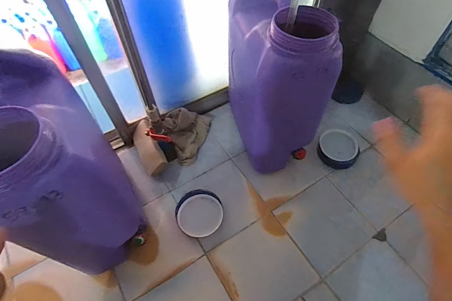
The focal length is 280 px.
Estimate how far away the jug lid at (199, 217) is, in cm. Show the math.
Endpoints: (199, 189), (199, 238)
True size ~ 13.1 cm
Size in the image = 238 - 189 = 49 px
Depth = focal length * true size / size in the image = 280 * 13.1 / 49 = 74.9 cm
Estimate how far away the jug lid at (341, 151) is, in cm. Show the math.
Endpoints: (316, 149), (359, 149)
True size ~ 12.9 cm
Size in the image = 359 - 316 = 43 px
Depth = focal length * true size / size in the image = 280 * 12.9 / 43 = 84.0 cm
